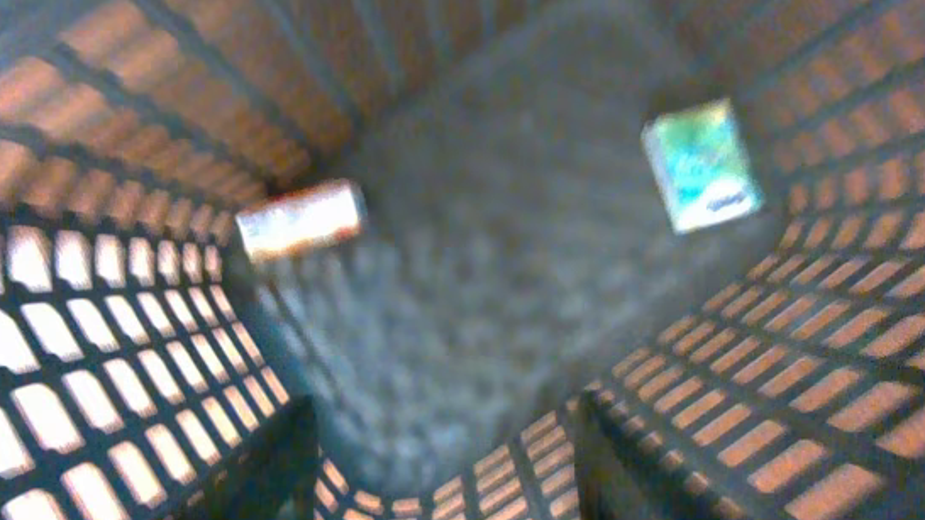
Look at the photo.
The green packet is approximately sixty-four millimetres in width.
